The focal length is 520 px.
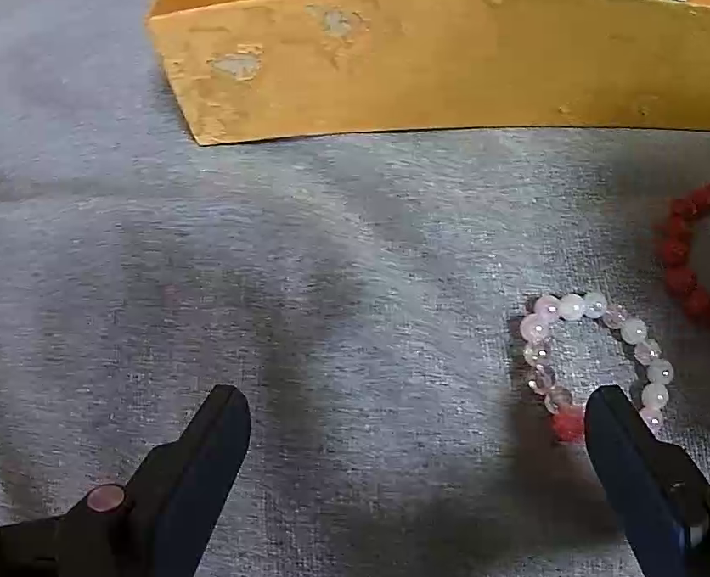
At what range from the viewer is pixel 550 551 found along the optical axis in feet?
0.367

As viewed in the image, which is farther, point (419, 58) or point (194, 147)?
point (194, 147)

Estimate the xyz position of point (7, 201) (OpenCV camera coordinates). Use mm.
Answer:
(-150, -34, 185)

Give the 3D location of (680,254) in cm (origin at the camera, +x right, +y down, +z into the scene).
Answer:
(10.2, -0.9, 14.0)

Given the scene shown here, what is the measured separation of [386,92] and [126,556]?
0.504ft

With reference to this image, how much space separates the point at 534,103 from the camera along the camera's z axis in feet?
0.548

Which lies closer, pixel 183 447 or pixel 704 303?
pixel 183 447

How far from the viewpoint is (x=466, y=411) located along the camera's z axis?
132mm

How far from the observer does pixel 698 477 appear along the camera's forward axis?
0.071 m

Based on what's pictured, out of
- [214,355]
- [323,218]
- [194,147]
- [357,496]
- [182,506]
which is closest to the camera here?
[182,506]

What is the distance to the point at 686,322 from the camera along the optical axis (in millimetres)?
135

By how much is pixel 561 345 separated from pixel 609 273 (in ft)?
0.098

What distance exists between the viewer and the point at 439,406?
13.4 cm

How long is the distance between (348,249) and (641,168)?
11.0 centimetres

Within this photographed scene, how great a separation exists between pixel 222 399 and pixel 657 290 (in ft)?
0.419

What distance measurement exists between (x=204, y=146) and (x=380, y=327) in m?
0.102

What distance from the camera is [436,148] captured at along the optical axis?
178 mm

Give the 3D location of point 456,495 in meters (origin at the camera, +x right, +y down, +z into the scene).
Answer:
(0.024, 0.053, 0.122)

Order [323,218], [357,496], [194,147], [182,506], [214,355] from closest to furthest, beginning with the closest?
1. [182,506]
2. [357,496]
3. [214,355]
4. [323,218]
5. [194,147]

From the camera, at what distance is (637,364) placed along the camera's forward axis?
5.19 inches

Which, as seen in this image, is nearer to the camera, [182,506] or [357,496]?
[182,506]

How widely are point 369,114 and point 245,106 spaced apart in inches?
1.73

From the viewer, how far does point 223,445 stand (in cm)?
9.9
